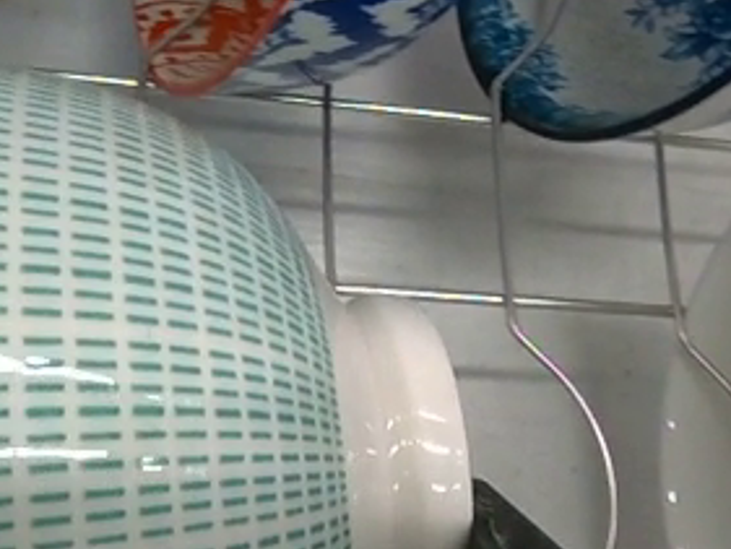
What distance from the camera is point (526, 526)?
0.119m

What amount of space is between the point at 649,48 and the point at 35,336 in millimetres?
184

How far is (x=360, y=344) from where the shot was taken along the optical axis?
0.122 metres

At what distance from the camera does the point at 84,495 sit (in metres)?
0.082

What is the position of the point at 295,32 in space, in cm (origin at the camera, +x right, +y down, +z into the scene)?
(-1.1, -3.7, 16.2)

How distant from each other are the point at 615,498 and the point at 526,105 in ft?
0.326

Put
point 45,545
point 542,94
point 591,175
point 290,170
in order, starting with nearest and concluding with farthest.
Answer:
point 45,545, point 542,94, point 290,170, point 591,175

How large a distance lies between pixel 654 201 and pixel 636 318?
35 mm

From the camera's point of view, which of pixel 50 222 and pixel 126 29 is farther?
pixel 126 29

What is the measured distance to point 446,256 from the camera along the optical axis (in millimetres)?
266

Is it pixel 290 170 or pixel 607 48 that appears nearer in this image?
pixel 607 48

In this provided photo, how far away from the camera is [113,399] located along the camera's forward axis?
0.086m

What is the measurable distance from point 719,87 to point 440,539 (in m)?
0.101

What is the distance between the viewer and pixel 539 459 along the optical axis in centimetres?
25.4

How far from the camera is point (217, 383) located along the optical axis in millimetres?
93

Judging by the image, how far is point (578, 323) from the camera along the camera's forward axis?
270 millimetres

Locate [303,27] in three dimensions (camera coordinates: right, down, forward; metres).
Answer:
(-0.010, -0.037, 0.161)

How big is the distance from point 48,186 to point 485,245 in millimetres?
184

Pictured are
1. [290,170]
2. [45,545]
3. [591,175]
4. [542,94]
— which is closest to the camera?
[45,545]

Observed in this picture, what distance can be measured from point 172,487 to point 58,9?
0.665ft

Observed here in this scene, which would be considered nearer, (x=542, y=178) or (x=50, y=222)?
(x=50, y=222)

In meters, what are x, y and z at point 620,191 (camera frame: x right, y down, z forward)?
(0.069, -0.022, 0.285)

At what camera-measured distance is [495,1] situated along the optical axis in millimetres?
240
